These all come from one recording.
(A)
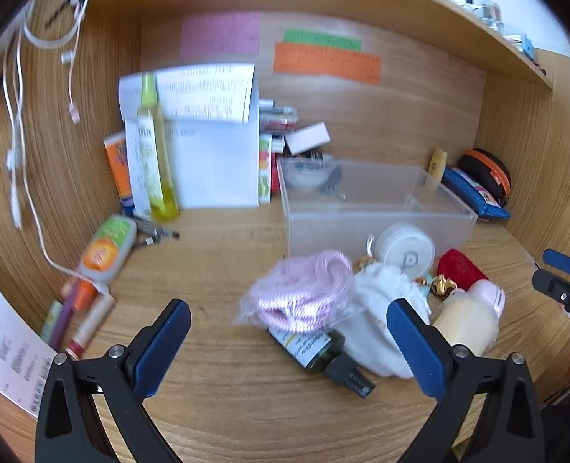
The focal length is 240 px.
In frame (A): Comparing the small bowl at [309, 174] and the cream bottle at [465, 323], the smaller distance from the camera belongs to the cream bottle.
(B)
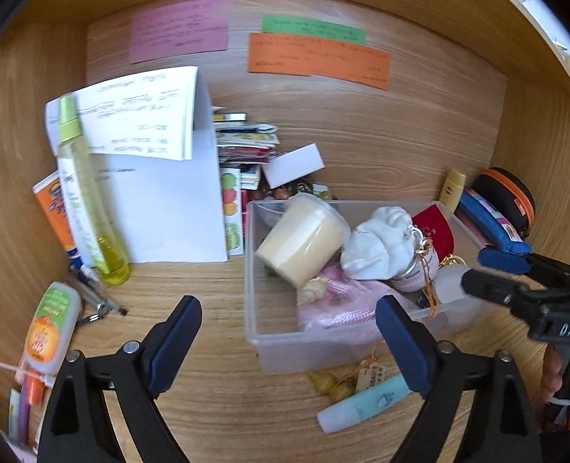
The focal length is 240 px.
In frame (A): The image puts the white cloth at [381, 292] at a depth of 0.176 metres.
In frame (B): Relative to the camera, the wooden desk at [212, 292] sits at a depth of 0.238 metres.
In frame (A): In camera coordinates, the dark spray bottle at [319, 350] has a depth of 0.143 metres.
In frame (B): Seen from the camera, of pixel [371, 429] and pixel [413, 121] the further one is pixel [413, 121].
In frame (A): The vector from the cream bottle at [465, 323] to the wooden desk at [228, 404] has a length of 0.201 metres.
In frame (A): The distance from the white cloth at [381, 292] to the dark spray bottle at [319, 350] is 0.072 metres.
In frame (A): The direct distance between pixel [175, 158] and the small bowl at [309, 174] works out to 0.213 metres.
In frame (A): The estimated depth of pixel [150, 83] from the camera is 0.222 metres.
